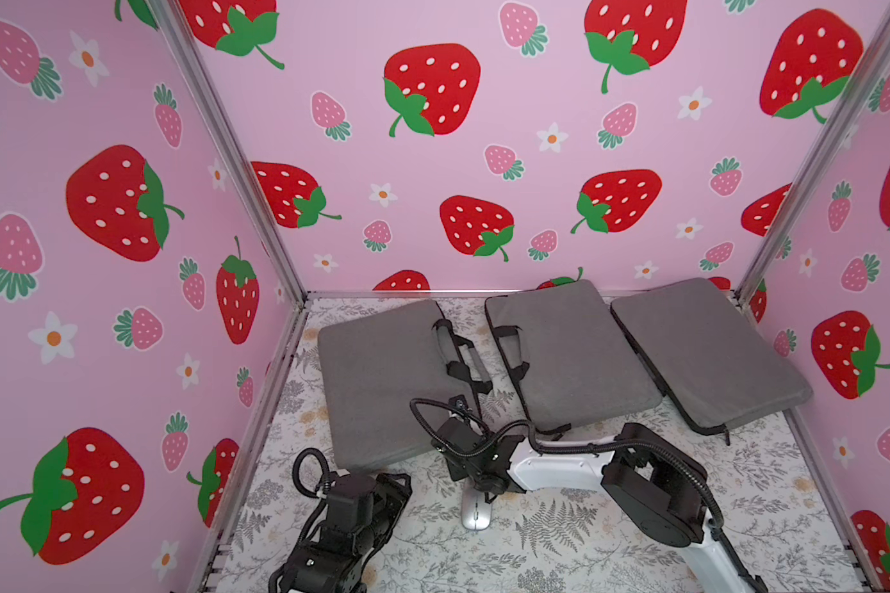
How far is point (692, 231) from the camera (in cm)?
113.4
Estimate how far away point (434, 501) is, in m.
0.890
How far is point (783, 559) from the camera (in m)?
0.825
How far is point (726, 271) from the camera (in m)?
1.219
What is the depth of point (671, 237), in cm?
114.9
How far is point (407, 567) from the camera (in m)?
0.817
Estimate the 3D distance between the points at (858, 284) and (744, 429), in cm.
35.0
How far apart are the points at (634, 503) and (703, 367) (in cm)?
65.0
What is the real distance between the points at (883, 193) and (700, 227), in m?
0.358
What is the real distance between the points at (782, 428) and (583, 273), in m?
0.574
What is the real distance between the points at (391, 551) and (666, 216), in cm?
93.1
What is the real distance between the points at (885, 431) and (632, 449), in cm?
56.8
